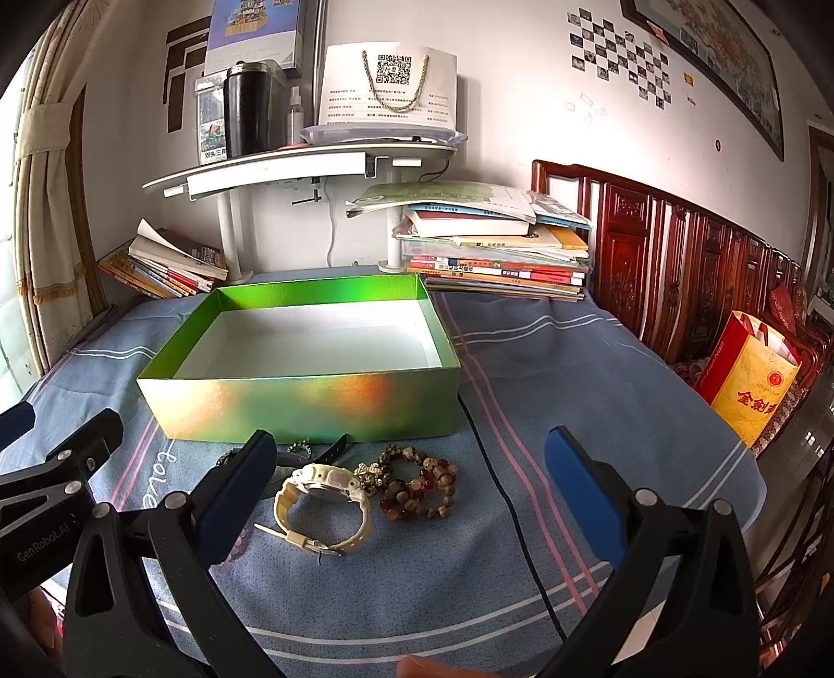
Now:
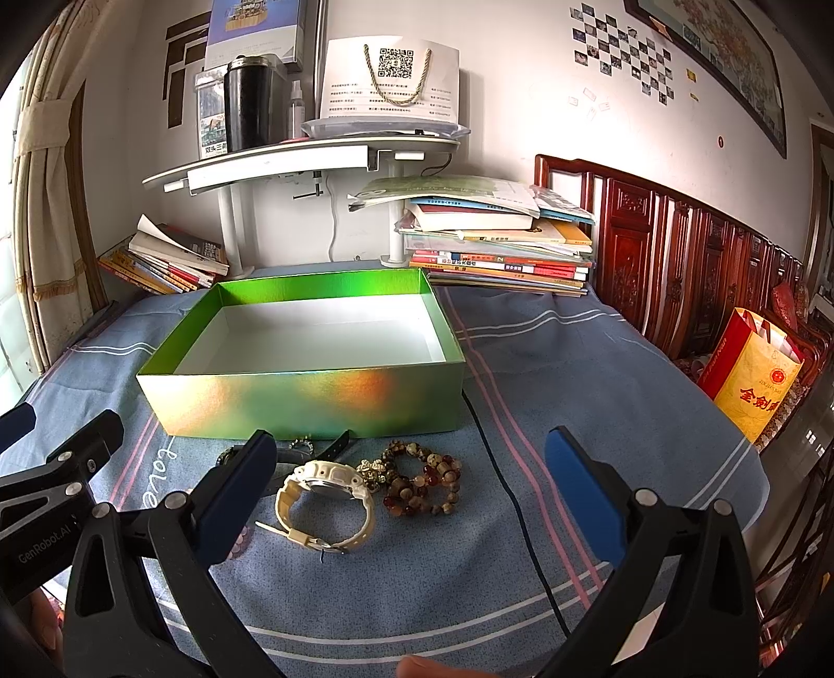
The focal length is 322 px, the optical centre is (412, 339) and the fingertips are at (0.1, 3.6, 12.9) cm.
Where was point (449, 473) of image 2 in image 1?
[445, 476]
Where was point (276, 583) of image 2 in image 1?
[274, 585]
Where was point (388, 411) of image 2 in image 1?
[385, 415]
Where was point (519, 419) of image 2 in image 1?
[514, 424]
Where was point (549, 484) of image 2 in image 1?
[543, 487]
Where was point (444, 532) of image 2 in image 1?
[439, 535]
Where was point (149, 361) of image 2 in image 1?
[149, 365]
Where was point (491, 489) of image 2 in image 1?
[487, 493]
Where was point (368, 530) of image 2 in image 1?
[365, 532]
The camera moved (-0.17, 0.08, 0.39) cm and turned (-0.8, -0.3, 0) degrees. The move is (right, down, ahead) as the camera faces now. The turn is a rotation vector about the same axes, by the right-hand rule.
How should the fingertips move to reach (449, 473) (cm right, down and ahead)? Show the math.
In image 1: (445, 476)
Lens distortion: small
With the camera's turn undone = (445, 476) rotated by (0.8, 0.3, 0) degrees = (447, 471)
Parallax in x = 447 - 449 = -2 px, too small to triangulate
Depth by eye ~ 21.3 cm
Right of the camera ~ 2.7 cm
Down from the camera ~ 9.5 cm
From the fingertips = (right, down, depth) - fingertips = (2.7, 9.5, 21.3) - (0.1, 3.6, 12.9) = (2.6, 5.9, 8.4) cm
Between the fingers? no
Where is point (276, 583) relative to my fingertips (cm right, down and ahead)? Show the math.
In image 1: (274, 585)
Lens distortion: too large to triangulate
Depth by eye ~ 14.4 cm
Right of the camera ~ -8.5 cm
Down from the camera ~ 15.3 cm
From the fingertips = (right, down, depth) - fingertips = (-8.5, 15.3, 14.4) - (0.1, 3.6, 12.9) = (-8.6, 11.7, 1.5) cm
Between the fingers? no
